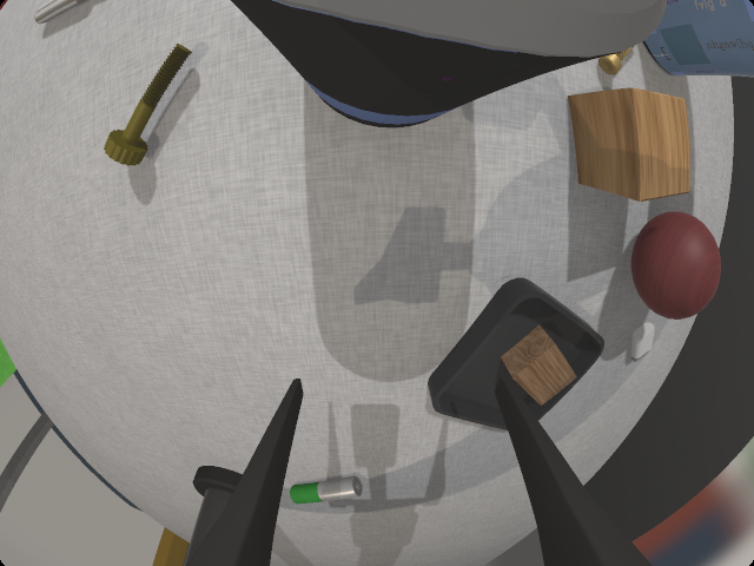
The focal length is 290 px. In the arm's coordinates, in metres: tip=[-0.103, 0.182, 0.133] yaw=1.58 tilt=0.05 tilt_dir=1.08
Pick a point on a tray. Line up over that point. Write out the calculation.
Tray: at (489, 363)
Where the gripper would land: (390, 309)
Gap right in the image ≈ 0.065 m
Gap up in the image ≈ -0.040 m
Image right, in the arm's axes = (cos(yaw), sin(yaw)) = (cos(1.58), sin(1.58)) = (-0.009, 1.000)
Image up, in the arm's axes = (-sin(yaw), cos(yaw)) = (-1.000, -0.009)
Move = gap right * image right + gap up * image up = 0.065 * (-0.009, 1.000) + (-0.040) * (-1.000, -0.009) = (0.039, 0.065) m
Goal = tip + move = (-0.103, 0.182) + (0.039, 0.065) = (-0.064, 0.247) m
Length of the move = sqrt(0.039^2 + 0.065^2) = 0.076 m
Already lined up (within 0.02 m)? 0.076 >= 0.02, so no
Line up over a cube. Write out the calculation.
Cube: at (632, 143)
Where the gripper would land: (390, 309)
Gap right in the image ≈ 0.094 m
Gap up in the image ≈ 0.098 m
Image right, in the arm's axes = (cos(yaw), sin(yaw)) = (cos(1.58), sin(1.58)) = (-0.009, 1.000)
Image up, in the arm's axes = (-sin(yaw), cos(yaw)) = (-1.000, -0.009)
Move = gap right * image right + gap up * image up = 0.094 * (-0.009, 1.000) + 0.098 * (-1.000, -0.009) = (-0.099, 0.093) m
Goal = tip + move = (-0.103, 0.182) + (-0.099, 0.093) = (-0.202, 0.275) m
Length of the move = sqrt((-0.099)^2 + 0.093^2) = 0.136 m
Already lined up (within 0.02 m)? 0.136 >= 0.02, so no
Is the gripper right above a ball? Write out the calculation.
Ball: at (675, 265)
Where the gripper would land: (390, 309)
Gap right in the image ≈ 0.147 m
Gap up in the image ≈ 0.048 m
Image right, in the arm's axes = (cos(yaw), sin(yaw)) = (cos(1.58), sin(1.58)) = (-0.009, 1.000)
Image up, in the arm's axes = (-sin(yaw), cos(yaw)) = (-1.000, -0.009)
Move = gap right * image right + gap up * image up = 0.147 * (-0.009, 1.000) + 0.048 * (-1.000, -0.009) = (-0.049, 0.147) m
Goal = tip + move = (-0.103, 0.182) + (-0.049, 0.147) = (-0.152, 0.329) m
Length of the move = sqrt((-0.049)^2 + 0.147^2) = 0.155 m
Lined up (within 0.02 m)? 0.155 >= 0.02, so no
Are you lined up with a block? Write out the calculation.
Block: at (538, 366)
Where the gripper would land: (390, 309)
Gap right in the image ≈ 0.088 m
Gap up in the image ≈ -0.028 m
Image right, in the arm's axes = (cos(yaw), sin(yaw)) = (cos(1.58), sin(1.58)) = (-0.009, 1.000)
Image up, in the arm's axes = (-sin(yaw), cos(yaw)) = (-1.000, -0.009)
Move = gap right * image right + gap up * image up = 0.088 * (-0.009, 1.000) + (-0.028) * (-1.000, -0.009) = (0.027, 0.088) m
Goal = tip + move = (-0.103, 0.182) + (0.027, 0.088) = (-0.076, 0.270) m
Length of the move = sqrt(0.027^2 + 0.088^2) = 0.092 m
Lined up (within 0.02 m)? 0.092 >= 0.02, so no
